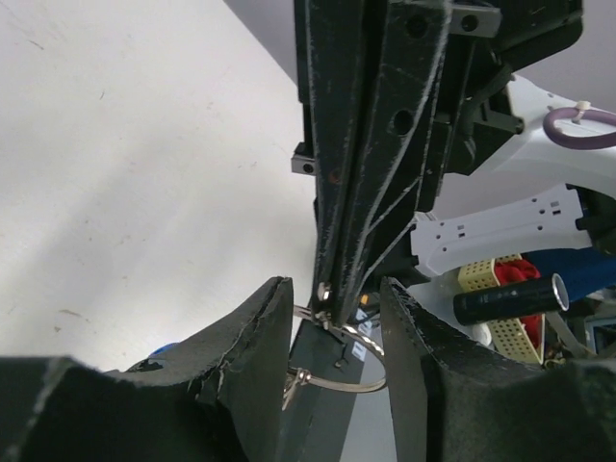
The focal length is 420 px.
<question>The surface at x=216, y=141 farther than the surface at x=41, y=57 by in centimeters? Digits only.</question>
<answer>11.8</answer>
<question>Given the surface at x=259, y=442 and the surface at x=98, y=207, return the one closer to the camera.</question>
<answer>surface at x=259, y=442</answer>
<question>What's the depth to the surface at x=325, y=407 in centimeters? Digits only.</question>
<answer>53.8</answer>
